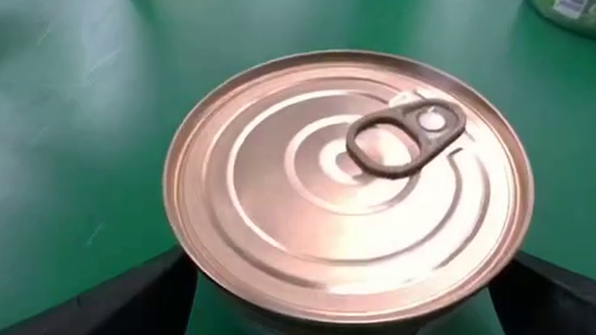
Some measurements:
### camera to the point at (12, 237) longer than camera to the point at (296, 131)? True or false?
True

### am i right that the point at (110, 104) is further from camera than the point at (87, 200)
True or false?
True

### Is the distance from the camera to the point at (331, 192) smaller than the distance from the camera to the point at (67, 82)? True or false?
True

### The point at (328, 155) is how far from the camera?
8.8 centimetres

